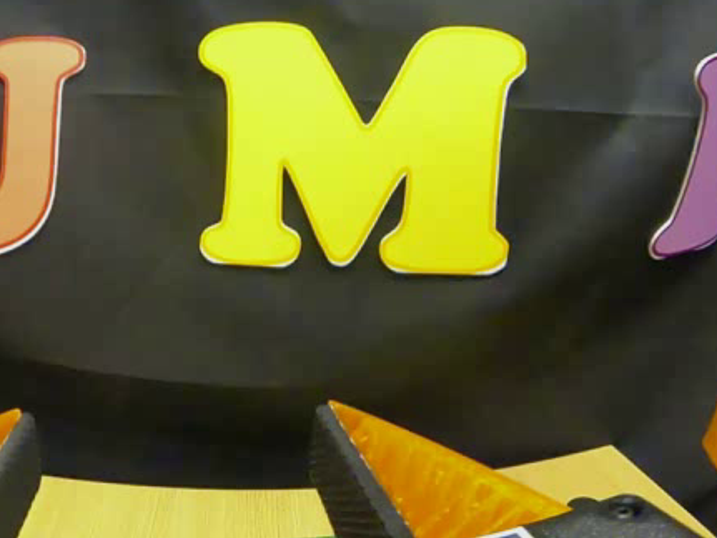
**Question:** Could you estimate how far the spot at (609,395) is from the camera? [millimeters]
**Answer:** Its depth is about 695 mm.

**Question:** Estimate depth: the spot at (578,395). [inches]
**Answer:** 27.6 in or so.

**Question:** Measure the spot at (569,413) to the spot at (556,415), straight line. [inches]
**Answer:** Roughly 0.8 in.

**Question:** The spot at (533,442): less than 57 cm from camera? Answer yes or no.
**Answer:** No

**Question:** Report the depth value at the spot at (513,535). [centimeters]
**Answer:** About 8.5 cm.

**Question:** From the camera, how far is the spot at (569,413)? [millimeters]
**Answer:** About 707 mm from the camera.

